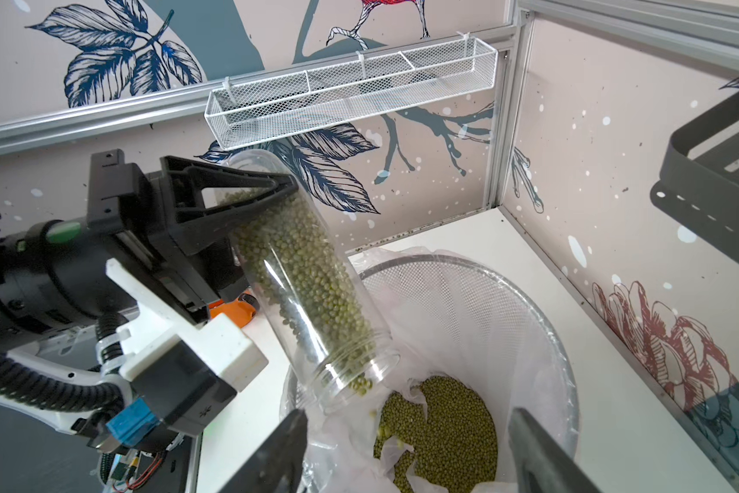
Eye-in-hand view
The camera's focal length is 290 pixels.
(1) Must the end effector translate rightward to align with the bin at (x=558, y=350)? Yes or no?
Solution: yes
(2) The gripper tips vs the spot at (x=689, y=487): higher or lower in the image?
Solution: The gripper tips are higher in the image.
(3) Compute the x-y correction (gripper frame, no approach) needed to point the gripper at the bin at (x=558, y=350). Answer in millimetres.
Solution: The alignment correction needed for the bin at (x=558, y=350) in the gripper frame is 127 millimetres right and 87 millimetres down.
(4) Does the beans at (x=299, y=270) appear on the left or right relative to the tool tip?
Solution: The beans at (x=299, y=270) are positioned to the gripper's left.
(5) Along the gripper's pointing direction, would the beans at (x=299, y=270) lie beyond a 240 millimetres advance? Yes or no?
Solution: no
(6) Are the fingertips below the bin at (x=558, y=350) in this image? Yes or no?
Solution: Yes.
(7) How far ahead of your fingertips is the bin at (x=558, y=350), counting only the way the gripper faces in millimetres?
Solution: The remaining forward travel before the fingers are even with the bin at (x=558, y=350) is 125 millimetres.
